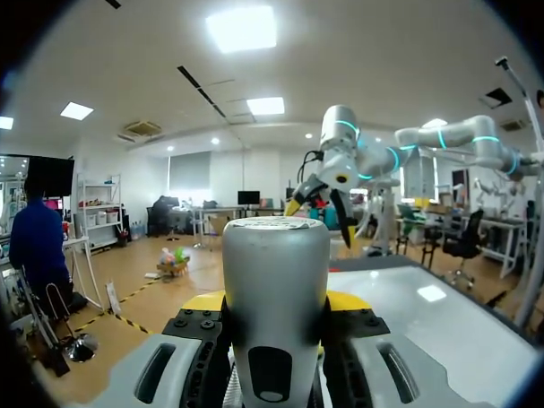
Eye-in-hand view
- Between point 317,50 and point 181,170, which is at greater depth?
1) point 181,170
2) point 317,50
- 1)
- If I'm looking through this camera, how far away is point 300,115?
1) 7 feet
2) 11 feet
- 2)
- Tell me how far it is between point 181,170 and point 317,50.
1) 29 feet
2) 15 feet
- 2)
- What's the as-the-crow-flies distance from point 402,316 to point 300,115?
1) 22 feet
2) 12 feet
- 2)
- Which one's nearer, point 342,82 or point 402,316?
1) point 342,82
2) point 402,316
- 2)
